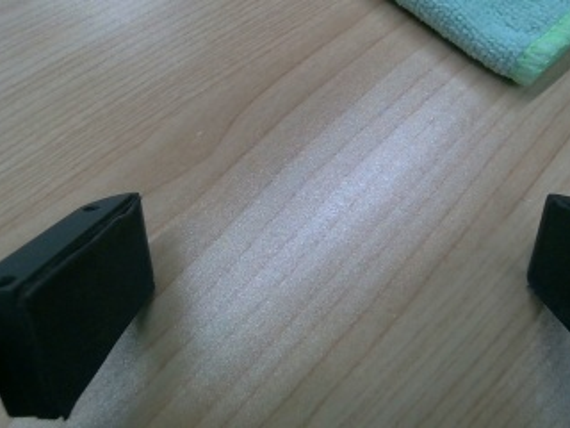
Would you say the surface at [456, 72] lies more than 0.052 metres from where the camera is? Yes
